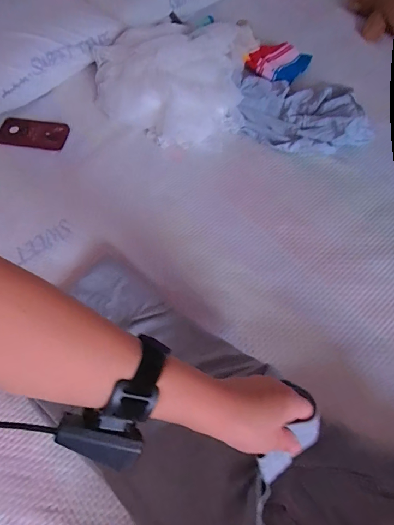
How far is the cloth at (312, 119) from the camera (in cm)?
76.6
